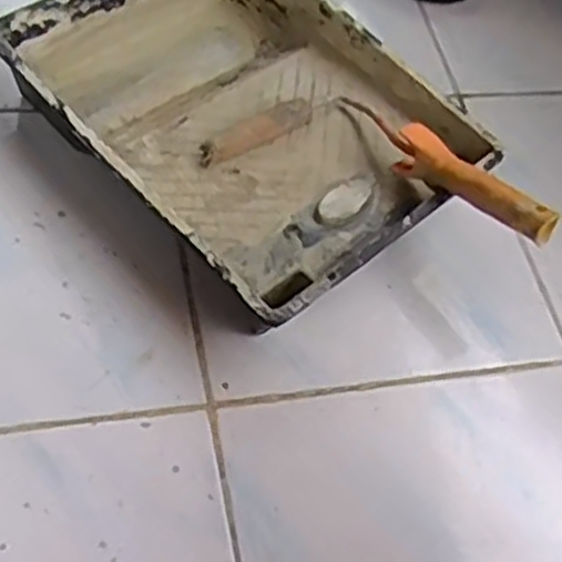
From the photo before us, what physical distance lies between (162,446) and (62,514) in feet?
0.263

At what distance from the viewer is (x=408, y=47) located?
850 mm

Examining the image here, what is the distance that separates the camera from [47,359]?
608 millimetres

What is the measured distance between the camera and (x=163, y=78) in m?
0.778

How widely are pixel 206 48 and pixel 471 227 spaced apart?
308 mm

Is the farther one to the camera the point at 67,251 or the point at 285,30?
the point at 285,30

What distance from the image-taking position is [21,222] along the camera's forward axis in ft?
2.189

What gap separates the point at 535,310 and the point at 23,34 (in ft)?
1.611

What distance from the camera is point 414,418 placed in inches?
24.54

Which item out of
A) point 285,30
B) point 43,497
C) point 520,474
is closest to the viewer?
point 43,497

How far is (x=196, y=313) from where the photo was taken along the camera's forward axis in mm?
641

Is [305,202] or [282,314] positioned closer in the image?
[282,314]

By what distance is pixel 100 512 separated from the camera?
0.551m

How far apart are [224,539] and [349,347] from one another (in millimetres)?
177

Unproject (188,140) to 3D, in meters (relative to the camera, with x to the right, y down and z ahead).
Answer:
(-0.078, -0.119, 0.702)

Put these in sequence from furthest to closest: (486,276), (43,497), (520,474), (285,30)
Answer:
1. (285,30)
2. (486,276)
3. (520,474)
4. (43,497)

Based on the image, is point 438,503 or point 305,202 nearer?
point 438,503

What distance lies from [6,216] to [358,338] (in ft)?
0.978

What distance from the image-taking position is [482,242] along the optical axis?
724mm

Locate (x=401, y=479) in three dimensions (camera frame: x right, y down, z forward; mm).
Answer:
(88, 144, 604)

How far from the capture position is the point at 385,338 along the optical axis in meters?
0.654

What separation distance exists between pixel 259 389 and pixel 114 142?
25.3cm

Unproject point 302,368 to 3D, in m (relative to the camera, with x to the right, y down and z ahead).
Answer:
(0.016, 0.067, 0.633)
